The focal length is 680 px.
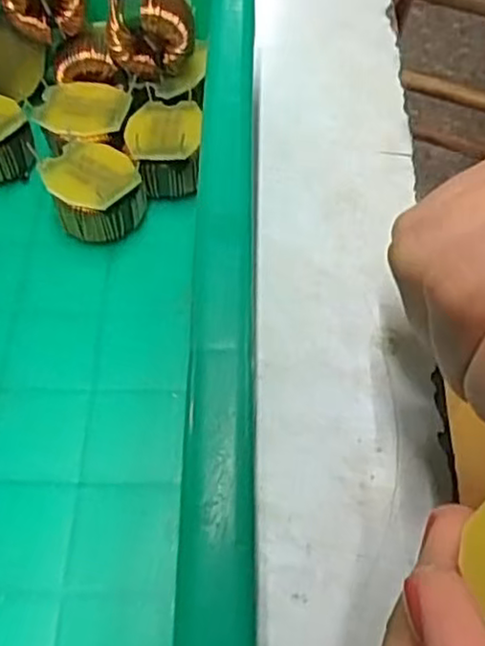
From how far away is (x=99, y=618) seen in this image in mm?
151

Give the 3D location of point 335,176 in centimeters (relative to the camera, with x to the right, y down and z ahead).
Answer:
(3.2, -5.0, 24.2)

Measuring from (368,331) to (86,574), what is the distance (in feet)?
0.342

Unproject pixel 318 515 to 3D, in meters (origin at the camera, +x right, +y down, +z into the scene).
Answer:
(0.019, 0.049, 0.169)

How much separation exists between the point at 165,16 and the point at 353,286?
0.334 ft

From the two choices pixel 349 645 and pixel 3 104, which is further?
pixel 3 104

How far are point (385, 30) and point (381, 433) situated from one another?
191mm

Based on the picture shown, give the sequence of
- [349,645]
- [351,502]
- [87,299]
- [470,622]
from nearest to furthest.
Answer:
[470,622] < [349,645] < [351,502] < [87,299]

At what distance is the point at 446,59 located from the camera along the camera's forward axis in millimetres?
1566

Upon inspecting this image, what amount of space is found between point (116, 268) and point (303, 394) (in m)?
0.072

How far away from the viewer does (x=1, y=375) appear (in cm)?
18.9

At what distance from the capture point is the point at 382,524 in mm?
167

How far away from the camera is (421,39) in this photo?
155.5 centimetres

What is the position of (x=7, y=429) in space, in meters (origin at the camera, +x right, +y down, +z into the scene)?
(-0.064, 0.029, 0.179)

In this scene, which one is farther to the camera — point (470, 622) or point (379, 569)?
point (379, 569)

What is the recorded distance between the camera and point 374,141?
0.253m

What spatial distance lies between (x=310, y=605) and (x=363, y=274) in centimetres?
10.3

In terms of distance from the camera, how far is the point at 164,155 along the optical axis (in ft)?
0.700

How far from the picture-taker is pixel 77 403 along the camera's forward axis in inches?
7.24

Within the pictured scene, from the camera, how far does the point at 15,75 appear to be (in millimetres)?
251

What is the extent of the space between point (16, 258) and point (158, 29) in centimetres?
8.5

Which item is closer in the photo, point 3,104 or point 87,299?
point 87,299

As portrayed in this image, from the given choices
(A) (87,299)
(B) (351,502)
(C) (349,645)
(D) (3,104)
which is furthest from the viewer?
(D) (3,104)
